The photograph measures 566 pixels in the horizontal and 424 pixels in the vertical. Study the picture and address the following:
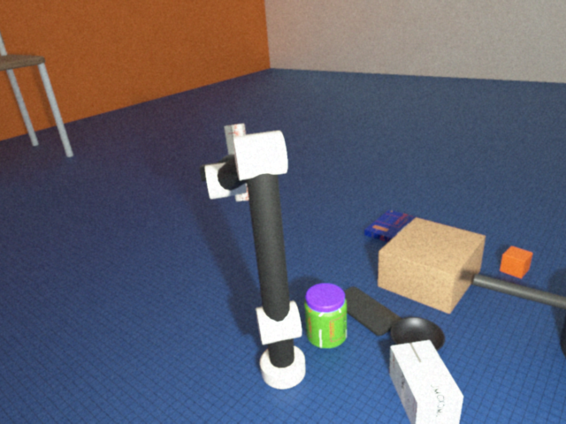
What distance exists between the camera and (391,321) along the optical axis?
0.90 metres

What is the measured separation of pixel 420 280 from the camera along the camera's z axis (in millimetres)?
927

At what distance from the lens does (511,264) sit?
3.289 feet

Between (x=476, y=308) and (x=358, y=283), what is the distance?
26.0 cm

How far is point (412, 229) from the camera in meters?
1.04

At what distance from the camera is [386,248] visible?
97.5 cm

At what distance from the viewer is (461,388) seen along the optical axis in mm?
747

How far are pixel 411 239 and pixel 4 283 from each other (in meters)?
1.06

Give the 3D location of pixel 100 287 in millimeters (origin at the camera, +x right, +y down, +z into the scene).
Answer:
(-466, 193, 1099)

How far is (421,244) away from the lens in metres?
0.98

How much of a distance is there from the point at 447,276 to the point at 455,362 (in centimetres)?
16.9

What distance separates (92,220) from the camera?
57.06 inches

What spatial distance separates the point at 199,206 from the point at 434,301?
856 mm

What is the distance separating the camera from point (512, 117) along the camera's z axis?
2.11 m

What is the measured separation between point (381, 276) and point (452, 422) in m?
0.37

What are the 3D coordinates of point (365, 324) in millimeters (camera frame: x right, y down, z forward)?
(172, 234, 894)

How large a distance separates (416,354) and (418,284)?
231 millimetres

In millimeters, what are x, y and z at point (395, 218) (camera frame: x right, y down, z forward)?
(331, 19, 1263)
